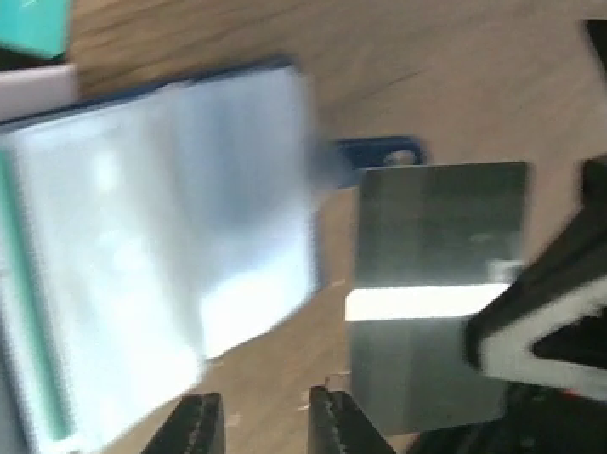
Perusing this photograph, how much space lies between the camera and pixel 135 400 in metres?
0.202

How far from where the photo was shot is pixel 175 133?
0.706 ft

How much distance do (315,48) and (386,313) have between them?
0.446 ft

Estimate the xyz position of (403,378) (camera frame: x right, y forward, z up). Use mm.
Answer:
(30, 203, -45)

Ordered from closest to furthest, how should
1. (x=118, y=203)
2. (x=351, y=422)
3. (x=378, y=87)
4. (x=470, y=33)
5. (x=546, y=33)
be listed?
(x=351, y=422) → (x=118, y=203) → (x=378, y=87) → (x=470, y=33) → (x=546, y=33)

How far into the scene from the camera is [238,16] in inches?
9.71

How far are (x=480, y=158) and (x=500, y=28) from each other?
8.8 cm

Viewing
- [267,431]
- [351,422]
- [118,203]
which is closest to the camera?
[351,422]

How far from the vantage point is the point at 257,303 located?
253mm

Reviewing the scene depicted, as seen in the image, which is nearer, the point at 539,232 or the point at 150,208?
the point at 150,208

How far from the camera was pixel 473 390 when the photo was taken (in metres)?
0.210

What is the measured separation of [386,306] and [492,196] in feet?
0.142

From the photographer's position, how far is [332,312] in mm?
312

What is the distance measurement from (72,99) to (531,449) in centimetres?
40.5

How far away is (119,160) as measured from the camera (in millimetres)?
190

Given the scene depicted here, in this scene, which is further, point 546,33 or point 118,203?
point 546,33

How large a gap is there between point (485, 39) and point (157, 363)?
12.01 inches

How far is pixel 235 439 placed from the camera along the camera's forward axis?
26.8 centimetres

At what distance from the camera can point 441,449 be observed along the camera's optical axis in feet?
1.368

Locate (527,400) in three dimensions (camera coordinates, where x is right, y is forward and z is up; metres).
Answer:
(0.156, 0.481, -0.121)

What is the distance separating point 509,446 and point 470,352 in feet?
0.968

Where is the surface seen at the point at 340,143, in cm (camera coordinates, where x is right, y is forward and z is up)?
(1.6, 28.7, 3.6)

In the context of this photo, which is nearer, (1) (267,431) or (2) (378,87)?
(1) (267,431)
